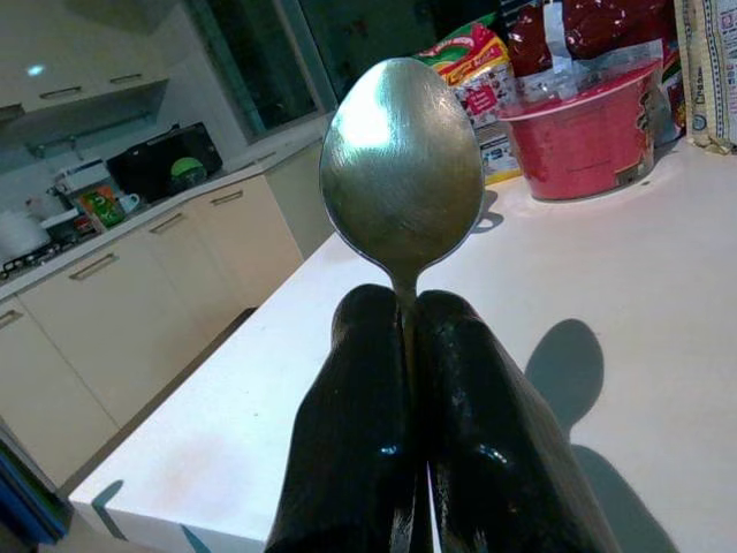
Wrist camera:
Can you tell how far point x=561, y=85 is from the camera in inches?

Roughly 17.4 in.

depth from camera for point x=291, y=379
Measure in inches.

Roughly 12.2 in.

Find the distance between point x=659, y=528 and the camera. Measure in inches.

Roughly 5.7 in.

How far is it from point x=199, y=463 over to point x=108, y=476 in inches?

Roughly 3.0 in.

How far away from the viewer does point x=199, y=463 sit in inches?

Roughly 10.6 in.

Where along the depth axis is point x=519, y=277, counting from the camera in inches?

Roughly 12.5 in.

